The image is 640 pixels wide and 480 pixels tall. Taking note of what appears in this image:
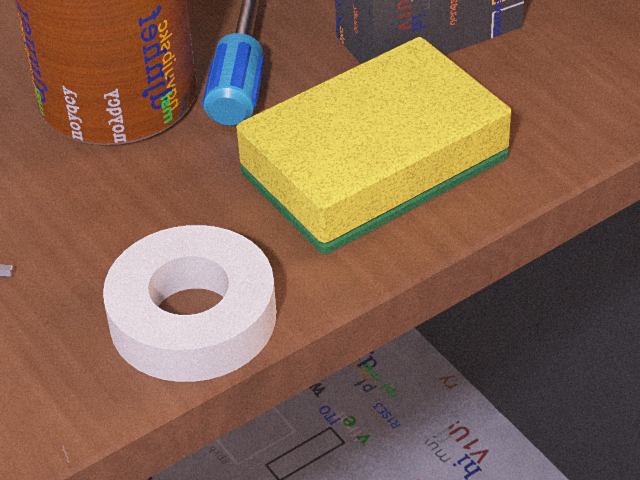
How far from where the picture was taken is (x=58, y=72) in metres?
0.684

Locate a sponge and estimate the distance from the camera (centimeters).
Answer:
(373, 143), 66.3 centimeters

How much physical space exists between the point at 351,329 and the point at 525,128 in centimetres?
13.7

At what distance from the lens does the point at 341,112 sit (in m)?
0.678

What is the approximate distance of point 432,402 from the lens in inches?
63.41

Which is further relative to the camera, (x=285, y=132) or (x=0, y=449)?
(x=285, y=132)

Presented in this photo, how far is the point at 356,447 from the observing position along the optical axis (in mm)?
1574

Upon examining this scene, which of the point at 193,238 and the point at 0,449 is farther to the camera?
the point at 193,238

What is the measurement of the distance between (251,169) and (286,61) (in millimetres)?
89

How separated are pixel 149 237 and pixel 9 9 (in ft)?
0.666

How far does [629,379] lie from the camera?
53.45 inches

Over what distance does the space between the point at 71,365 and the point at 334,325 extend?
4.15 inches

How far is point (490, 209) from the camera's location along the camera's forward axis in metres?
0.675

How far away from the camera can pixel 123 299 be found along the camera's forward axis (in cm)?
62.0

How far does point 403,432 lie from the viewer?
1585 millimetres

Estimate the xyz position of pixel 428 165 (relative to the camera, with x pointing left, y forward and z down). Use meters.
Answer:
(-0.046, 0.664, -0.031)

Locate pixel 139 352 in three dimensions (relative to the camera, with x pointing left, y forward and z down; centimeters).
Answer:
(7.0, 61.0, 4.3)

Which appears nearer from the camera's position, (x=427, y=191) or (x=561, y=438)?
(x=427, y=191)
